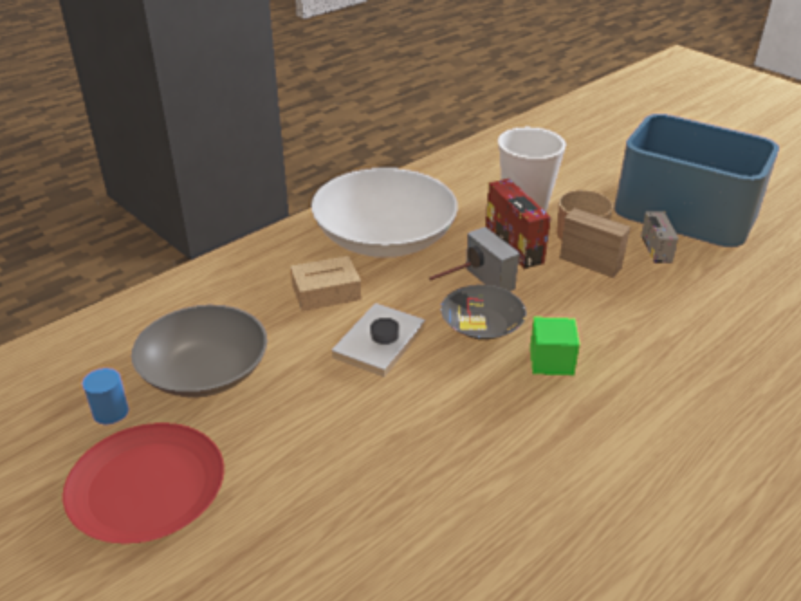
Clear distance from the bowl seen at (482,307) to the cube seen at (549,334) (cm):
1.3
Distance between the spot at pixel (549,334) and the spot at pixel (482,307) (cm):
11.3
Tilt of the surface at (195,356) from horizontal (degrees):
2
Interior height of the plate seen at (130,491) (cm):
0.9
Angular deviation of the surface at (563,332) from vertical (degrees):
90
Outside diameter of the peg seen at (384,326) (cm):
3.1
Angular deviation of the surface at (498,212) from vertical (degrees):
0
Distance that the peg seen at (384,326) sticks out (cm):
1.2
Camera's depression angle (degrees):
37
